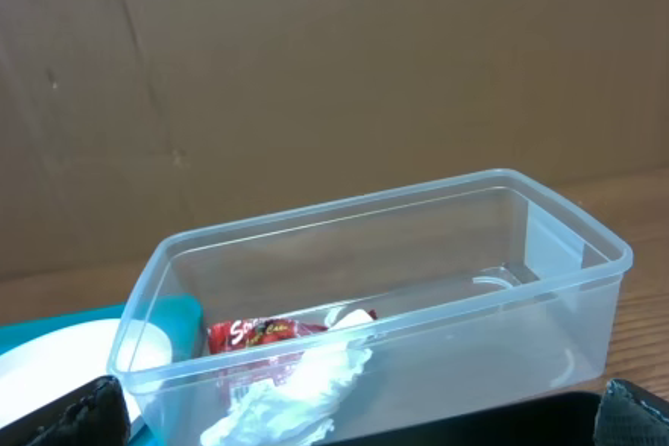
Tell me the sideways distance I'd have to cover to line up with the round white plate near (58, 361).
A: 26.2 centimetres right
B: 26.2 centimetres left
B: 26.2 centimetres left
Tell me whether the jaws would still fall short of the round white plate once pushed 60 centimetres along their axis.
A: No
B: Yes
A: No
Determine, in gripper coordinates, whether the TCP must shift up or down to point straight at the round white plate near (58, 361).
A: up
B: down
B: down
